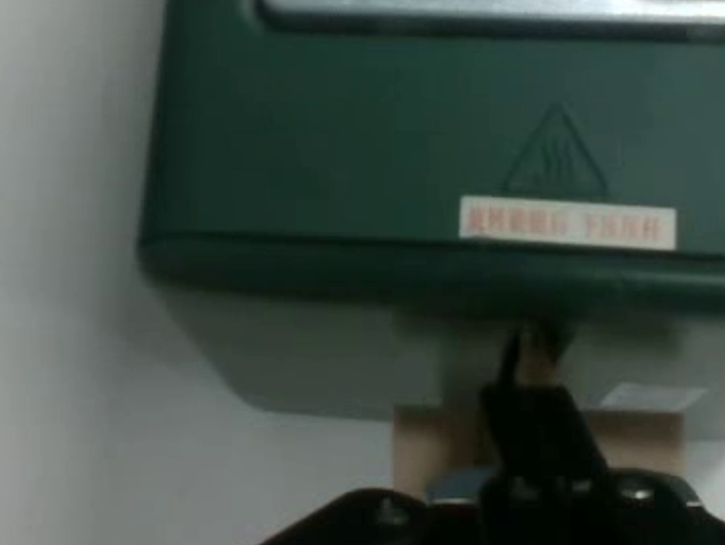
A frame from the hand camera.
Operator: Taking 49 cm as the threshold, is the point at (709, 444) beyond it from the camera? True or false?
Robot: false
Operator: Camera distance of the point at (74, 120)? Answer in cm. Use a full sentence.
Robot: Seen from the camera, the point at (74, 120) lies at a depth of 35.4 cm.
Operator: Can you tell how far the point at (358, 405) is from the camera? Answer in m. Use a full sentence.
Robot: Along the camera's viewing axis, the point at (358, 405) is 0.297 m out.
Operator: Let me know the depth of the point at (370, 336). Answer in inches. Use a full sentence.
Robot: The depth of the point at (370, 336) is 8.1 in.
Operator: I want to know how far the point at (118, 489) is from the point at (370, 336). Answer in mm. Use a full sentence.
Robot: Going straight from the point at (118, 489) to the point at (370, 336) covers 148 mm.
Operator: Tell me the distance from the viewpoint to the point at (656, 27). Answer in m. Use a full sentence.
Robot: Measured from the camera, the point at (656, 27) is 0.179 m away.
